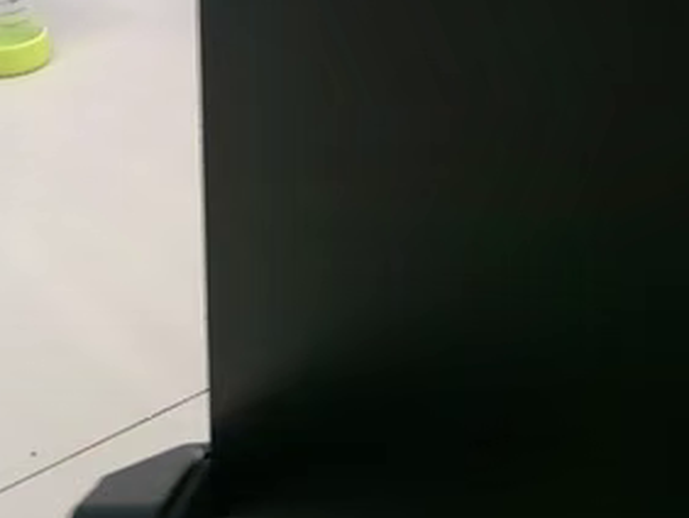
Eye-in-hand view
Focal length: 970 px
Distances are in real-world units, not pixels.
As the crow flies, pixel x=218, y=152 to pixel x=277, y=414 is 23 millimetres.
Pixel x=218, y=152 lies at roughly 81 millimetres from the camera.
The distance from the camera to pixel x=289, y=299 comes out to 79 millimetres.
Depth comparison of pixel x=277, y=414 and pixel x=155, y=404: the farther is pixel x=155, y=404.
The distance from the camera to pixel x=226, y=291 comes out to 85 millimetres.
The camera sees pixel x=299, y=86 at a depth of 73 millimetres.
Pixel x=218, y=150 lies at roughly 81 millimetres from the camera.
